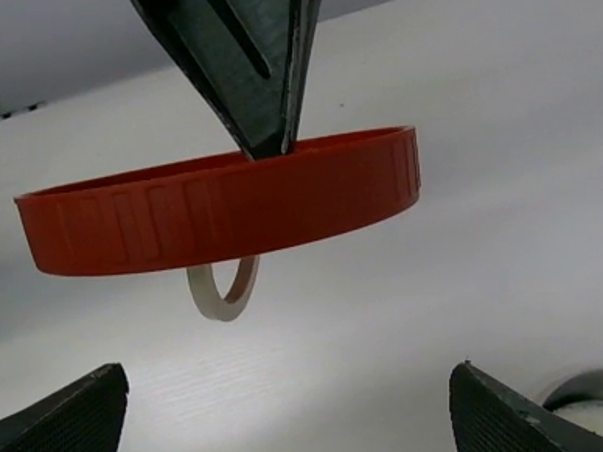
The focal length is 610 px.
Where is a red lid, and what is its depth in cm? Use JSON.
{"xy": [223, 207], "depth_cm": 12.3}
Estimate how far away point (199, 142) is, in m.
0.58
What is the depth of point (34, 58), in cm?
65.9
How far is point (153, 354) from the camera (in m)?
0.47
